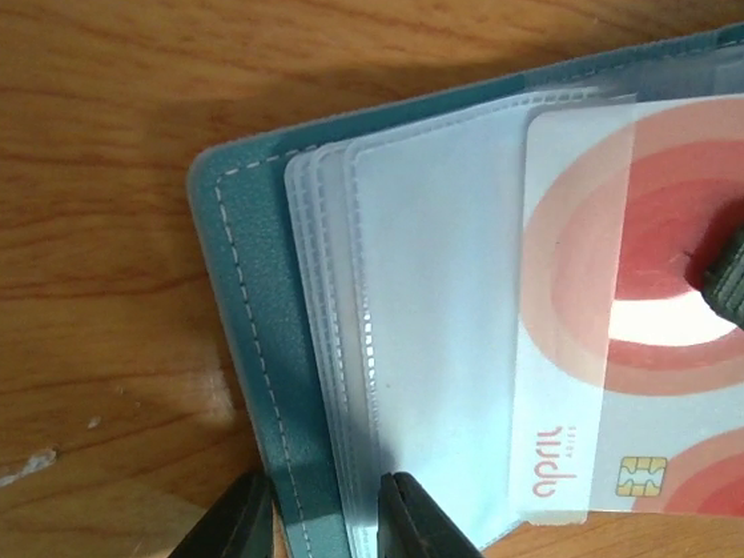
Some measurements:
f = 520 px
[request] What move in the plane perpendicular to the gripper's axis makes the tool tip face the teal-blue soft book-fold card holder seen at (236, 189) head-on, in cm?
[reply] 1.2 cm left, 5.8 cm up
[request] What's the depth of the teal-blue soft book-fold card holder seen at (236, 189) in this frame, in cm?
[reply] 6.8 cm
